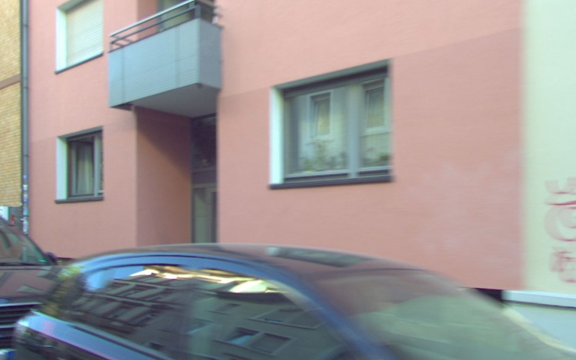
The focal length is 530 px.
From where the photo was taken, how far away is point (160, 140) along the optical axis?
384 inches

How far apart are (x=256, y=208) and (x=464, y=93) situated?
316cm

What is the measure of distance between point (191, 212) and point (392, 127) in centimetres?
474

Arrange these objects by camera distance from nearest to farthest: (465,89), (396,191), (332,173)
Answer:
(465,89) → (396,191) → (332,173)

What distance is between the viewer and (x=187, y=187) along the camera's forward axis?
10162 mm

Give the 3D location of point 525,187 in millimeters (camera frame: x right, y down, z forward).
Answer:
(2306, 75, 5277)

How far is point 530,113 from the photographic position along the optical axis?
534cm

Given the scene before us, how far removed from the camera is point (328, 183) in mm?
6710

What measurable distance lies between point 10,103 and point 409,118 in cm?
1068

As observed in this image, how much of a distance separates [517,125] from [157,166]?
6.32 metres

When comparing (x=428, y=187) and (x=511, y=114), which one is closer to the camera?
(x=511, y=114)

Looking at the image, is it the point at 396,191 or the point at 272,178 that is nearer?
the point at 396,191

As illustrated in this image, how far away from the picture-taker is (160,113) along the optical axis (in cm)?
980

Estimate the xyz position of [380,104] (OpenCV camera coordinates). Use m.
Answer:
(1.19, -0.94, 7.06)

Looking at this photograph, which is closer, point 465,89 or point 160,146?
point 465,89

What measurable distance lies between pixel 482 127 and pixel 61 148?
8.91 meters

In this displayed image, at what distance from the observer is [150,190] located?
9.48 m

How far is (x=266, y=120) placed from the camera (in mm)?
7442

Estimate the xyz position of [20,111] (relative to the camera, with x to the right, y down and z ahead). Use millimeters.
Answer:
(-6401, -1598, 12554)

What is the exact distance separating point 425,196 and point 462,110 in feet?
3.13

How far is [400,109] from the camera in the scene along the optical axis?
6452 mm

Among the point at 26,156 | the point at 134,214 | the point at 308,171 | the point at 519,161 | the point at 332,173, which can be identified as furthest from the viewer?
the point at 26,156

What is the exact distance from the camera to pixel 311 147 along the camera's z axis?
7.79 metres
